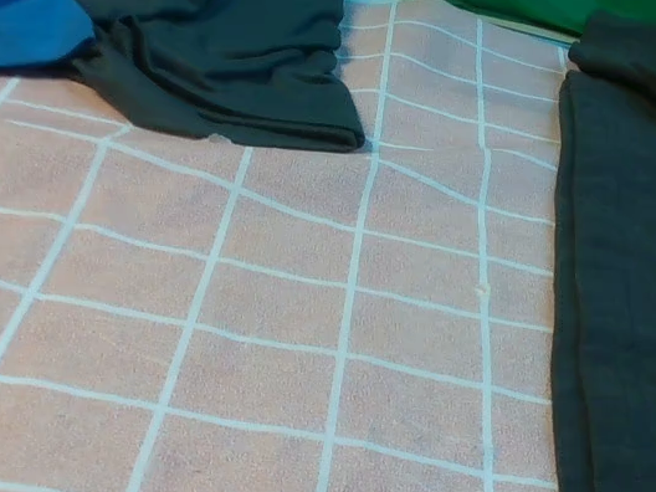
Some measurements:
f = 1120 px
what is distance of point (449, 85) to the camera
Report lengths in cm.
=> Approx. 54.8 centimeters.
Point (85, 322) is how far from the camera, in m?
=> Approx. 0.346 meters.
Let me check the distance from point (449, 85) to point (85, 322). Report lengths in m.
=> Approx. 0.261 meters.
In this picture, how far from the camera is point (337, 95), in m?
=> Approx. 0.498 meters.
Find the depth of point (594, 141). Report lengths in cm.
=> Approx. 51.4 centimeters.
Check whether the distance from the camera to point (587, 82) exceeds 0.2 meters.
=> Yes.
